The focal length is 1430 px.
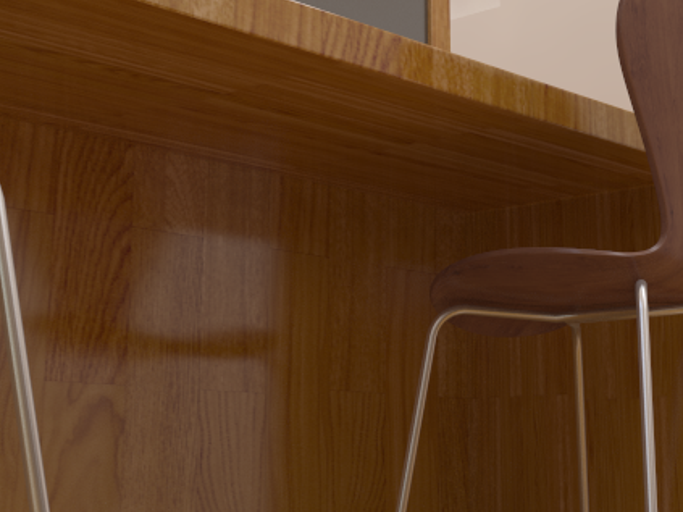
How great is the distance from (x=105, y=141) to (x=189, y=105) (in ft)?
0.68

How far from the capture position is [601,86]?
3049mm

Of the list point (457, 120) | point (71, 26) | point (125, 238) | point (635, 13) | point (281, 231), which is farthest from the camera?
point (281, 231)

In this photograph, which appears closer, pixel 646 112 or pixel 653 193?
pixel 646 112

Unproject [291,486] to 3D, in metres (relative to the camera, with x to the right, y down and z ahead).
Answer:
(-0.07, 0.31, 1.95)

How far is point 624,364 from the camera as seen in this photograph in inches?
80.6

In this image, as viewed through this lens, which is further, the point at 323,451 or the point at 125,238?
the point at 323,451

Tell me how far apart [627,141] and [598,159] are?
78 millimetres

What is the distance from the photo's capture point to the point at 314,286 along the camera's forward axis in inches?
79.5

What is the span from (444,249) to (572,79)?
3.30ft

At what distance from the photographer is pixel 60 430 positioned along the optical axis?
5.56 ft

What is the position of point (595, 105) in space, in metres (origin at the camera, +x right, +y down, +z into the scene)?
(0.32, -0.19, 1.77)

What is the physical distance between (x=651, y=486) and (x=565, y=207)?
75 cm

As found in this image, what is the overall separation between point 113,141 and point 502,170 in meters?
0.53

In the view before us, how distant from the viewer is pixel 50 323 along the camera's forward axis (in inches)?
66.8

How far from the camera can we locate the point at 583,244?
6.94 feet

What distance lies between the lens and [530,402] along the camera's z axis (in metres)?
2.15

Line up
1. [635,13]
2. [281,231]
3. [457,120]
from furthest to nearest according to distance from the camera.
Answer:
[281,231] > [457,120] > [635,13]

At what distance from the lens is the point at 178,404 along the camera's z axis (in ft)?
5.99

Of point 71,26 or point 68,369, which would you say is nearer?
point 71,26

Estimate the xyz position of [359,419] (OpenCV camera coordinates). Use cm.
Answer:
(3, 23, 206)

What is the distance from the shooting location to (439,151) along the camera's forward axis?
184 centimetres

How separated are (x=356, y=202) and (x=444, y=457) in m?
0.41
